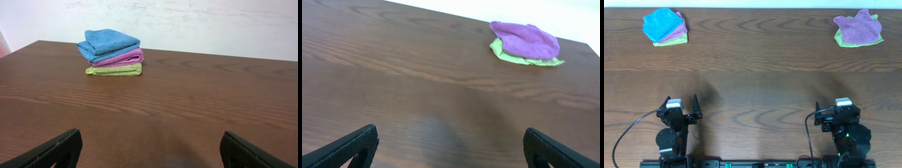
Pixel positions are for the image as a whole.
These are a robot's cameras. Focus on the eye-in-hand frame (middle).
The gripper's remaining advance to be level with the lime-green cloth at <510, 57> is 36 centimetres.
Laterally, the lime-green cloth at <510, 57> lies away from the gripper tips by 17 centimetres to the right.
